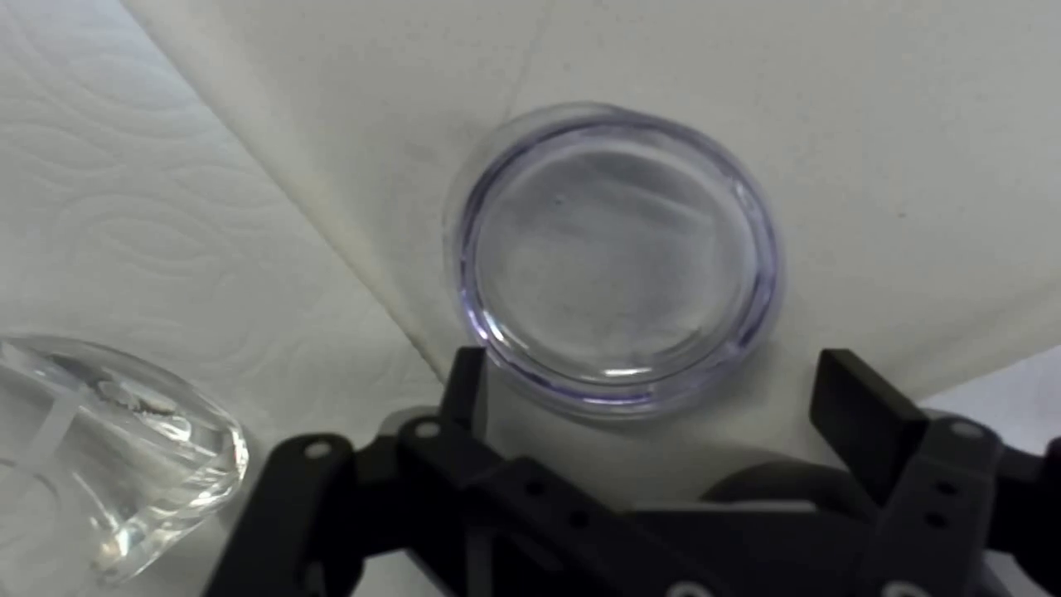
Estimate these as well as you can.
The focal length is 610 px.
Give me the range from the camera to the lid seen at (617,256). about 6.2 in
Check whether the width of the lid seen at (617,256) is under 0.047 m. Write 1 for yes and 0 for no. 0
